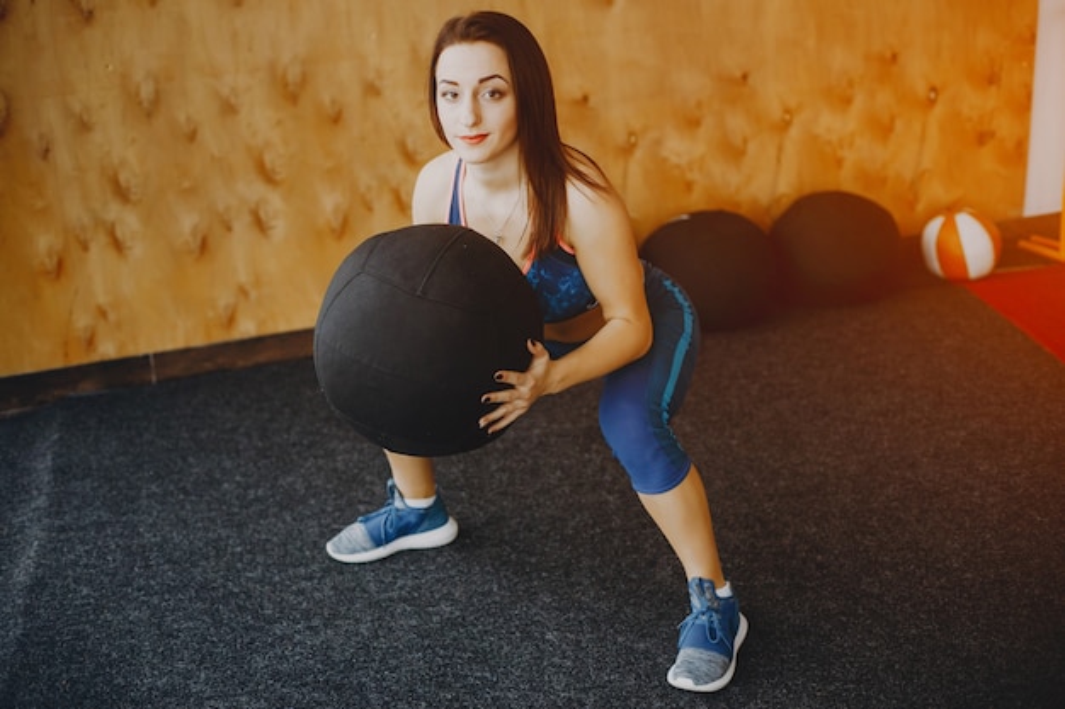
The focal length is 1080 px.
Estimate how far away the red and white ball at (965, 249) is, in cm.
355.9
